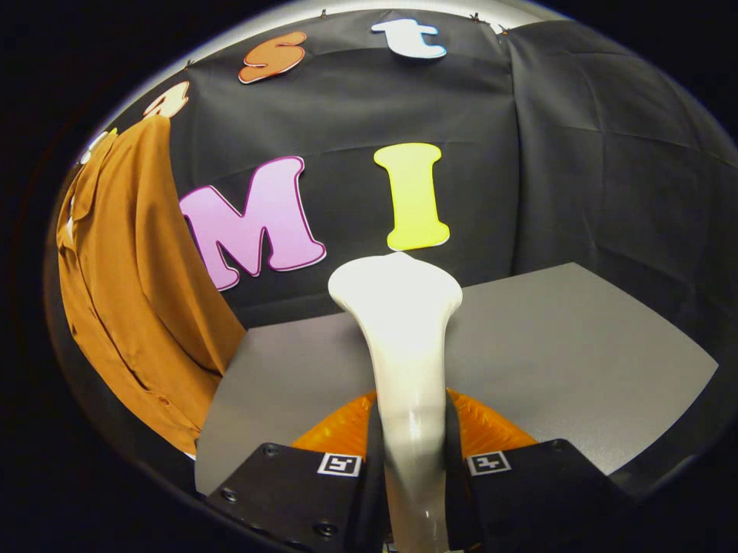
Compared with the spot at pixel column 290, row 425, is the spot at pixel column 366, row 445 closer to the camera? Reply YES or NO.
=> YES.
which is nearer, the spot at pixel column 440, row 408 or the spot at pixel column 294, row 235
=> spot at pixel column 440, row 408
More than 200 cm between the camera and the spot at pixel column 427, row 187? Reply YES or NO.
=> NO.
